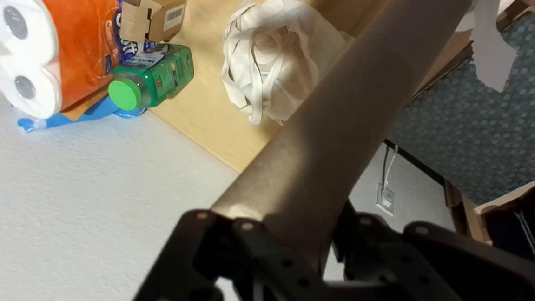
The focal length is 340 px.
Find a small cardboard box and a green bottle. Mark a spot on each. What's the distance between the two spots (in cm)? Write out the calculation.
Small cardboard box: pixel (152, 16), depth: about 60.7 cm
Green bottle: pixel (154, 75), depth: about 63.5 cm
Offset in the image plane: about 9.6 cm
Depth offset = 63.5 - 60.7 = 2.8 cm
Distance = sqrt(offset in the image plane^2 + depth offset^2) = sqrt(9.6^2 + 2.8^2) = 10.0 cm
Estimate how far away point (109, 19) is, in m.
0.57
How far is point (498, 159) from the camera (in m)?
0.98
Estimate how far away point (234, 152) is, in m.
0.88
